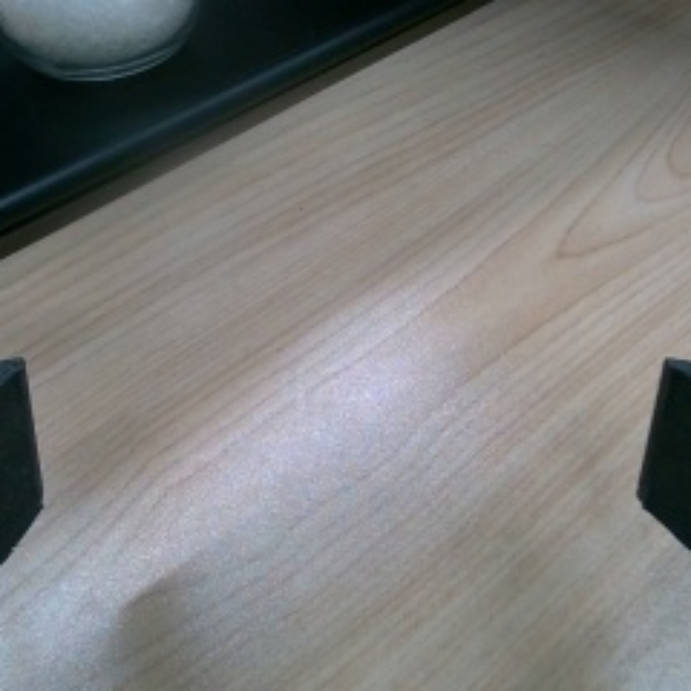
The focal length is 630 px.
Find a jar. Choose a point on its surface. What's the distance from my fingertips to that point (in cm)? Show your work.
Where the fingertips would meet: pixel (333, 381), depth: about 11.2 cm
Jar: pixel (84, 38), depth: about 17.9 cm
Ahead = object depth - fingertip depth = 17.9 - 11.2 = 6.7 cm
Right of the fingertips: about -6.5 cm
Down from the fingertips: about -9.5 cm
Total distance = sqrt(ahead^2 + right^2 + down^2) = sqrt(6.7^2 + (-6.5)^2 + (-9.5)^2) = 13.3 cm
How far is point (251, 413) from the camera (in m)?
0.130
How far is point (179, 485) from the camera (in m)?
0.122
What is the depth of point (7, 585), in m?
0.112
